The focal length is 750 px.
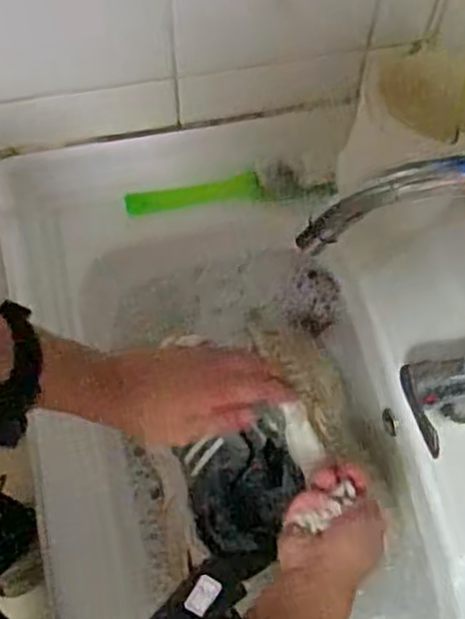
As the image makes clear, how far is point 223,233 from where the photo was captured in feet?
2.67

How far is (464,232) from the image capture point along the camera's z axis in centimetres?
74.4

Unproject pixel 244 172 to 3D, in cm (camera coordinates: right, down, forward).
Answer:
(1.3, -14.6, 80.8)

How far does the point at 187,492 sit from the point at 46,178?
358 millimetres

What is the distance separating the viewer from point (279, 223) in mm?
807

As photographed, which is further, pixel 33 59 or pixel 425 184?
pixel 33 59

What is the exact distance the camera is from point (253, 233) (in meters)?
0.81

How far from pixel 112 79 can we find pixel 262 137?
0.17 m

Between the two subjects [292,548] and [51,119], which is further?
[51,119]

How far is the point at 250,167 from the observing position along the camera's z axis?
0.81 metres

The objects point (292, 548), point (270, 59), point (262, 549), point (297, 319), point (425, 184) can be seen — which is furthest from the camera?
point (297, 319)

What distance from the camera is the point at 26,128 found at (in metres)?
0.76

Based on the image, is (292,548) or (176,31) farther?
(176,31)

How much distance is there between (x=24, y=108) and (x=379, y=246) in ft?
1.26

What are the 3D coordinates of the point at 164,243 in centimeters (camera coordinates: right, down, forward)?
(-7.4, -7.1, 81.3)

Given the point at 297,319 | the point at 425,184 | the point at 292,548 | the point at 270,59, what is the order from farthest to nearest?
the point at 297,319, the point at 270,59, the point at 292,548, the point at 425,184

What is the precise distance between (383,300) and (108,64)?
0.36 m

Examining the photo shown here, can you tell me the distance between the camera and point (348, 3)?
0.69 metres

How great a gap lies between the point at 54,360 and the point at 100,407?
0.163ft

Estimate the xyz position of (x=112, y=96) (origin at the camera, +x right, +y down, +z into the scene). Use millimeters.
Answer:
(-119, -211, 754)

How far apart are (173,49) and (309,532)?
46.5cm

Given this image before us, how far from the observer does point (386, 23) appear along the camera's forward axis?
0.71m

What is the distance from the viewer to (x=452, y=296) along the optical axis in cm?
75.8
